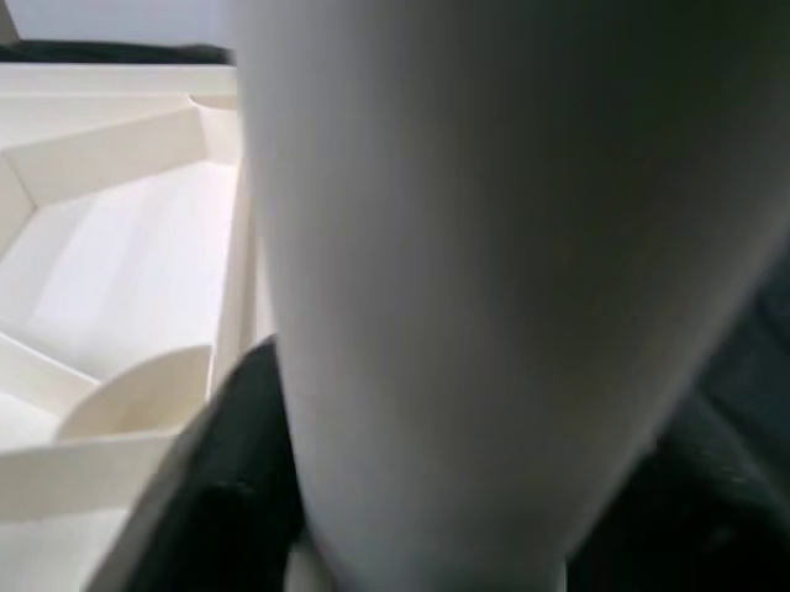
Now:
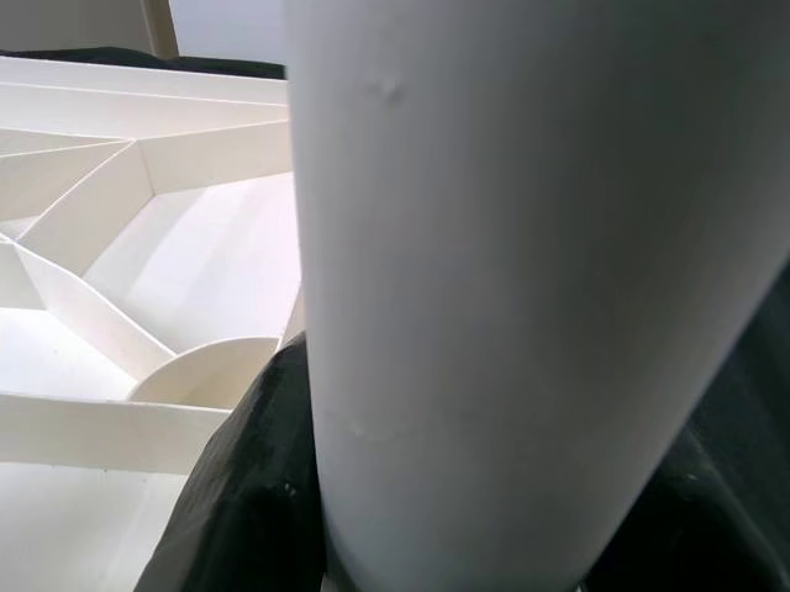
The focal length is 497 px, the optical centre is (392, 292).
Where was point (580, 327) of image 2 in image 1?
[531, 397]
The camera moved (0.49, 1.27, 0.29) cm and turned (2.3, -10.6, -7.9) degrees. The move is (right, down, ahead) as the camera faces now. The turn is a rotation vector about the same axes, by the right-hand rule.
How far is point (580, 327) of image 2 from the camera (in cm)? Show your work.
Match in image 1: (531, 397)
Lens distortion: small
Corrected for the turn = (531, 397) rotated by (-2.3, 10.6, 7.9) degrees = (620, 453)
Parallax in y = 453 - 327 = 126 px
Pixels from centre = 453 - 292 = 161 px
Depth = (focal length * move down - pixels from centre * move ahead) / parallax = (497 * 1.27 - 161 * 0.29) / 126 = (631.19 - 46.69) / 126 = 584.5 / 126 = 4.6 cm
